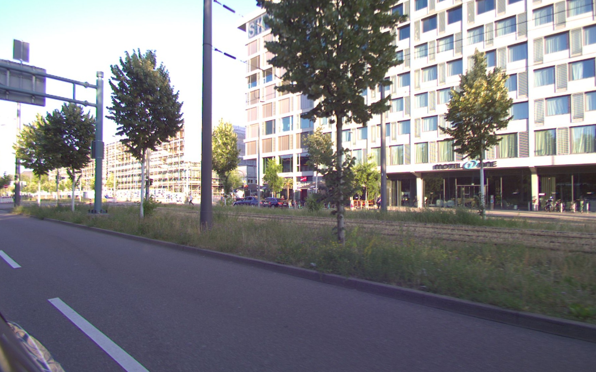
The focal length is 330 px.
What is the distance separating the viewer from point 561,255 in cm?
638

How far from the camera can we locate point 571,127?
95.4ft

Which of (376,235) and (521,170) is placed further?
(521,170)

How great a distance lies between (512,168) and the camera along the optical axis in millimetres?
33159

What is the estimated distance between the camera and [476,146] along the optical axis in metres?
15.3

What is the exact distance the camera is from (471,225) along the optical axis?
13.5m

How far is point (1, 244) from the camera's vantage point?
979 cm

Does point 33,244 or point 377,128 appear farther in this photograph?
point 377,128

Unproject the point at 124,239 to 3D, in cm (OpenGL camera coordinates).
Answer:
(-551, -165, -1048)

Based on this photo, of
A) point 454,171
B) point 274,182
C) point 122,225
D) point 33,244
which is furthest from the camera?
point 274,182

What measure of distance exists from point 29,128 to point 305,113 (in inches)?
1171

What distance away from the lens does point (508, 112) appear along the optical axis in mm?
14457

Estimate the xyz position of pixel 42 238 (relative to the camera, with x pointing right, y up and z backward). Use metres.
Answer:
(-8.52, -1.71, -11.03)

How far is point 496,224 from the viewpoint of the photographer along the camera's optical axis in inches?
512

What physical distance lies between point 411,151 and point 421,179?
3827mm

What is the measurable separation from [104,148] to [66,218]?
417cm

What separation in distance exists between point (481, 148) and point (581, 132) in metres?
21.5

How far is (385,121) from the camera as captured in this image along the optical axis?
41.0 meters

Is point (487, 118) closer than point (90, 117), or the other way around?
point (487, 118)

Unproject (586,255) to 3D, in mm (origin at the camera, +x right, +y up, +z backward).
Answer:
(5841, -1365, -6643)

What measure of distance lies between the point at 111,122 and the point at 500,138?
17.0 m

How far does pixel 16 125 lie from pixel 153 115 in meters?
26.8

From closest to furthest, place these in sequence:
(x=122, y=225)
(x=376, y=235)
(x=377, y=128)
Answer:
1. (x=376, y=235)
2. (x=122, y=225)
3. (x=377, y=128)
